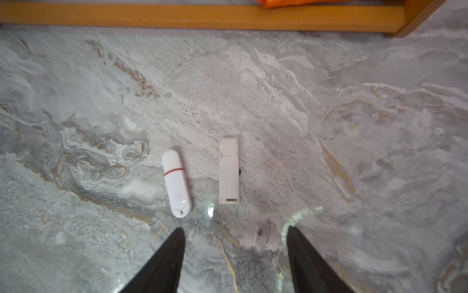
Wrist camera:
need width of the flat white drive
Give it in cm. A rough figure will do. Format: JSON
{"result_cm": 2}
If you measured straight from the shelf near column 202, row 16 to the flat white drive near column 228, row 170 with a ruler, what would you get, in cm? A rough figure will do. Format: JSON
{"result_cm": 15}
